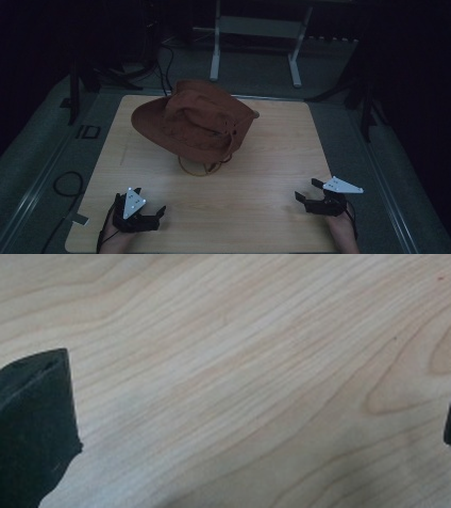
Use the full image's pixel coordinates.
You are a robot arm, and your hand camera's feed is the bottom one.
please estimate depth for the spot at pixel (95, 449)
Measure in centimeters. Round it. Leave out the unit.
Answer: 12
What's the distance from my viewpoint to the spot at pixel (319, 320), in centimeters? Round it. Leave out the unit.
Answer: 15
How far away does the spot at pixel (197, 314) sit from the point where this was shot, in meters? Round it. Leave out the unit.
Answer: 0.15
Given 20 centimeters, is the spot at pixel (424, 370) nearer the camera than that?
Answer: Yep.
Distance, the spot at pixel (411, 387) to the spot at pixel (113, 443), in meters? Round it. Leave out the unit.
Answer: 0.10
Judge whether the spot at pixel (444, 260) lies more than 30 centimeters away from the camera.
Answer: Nope.
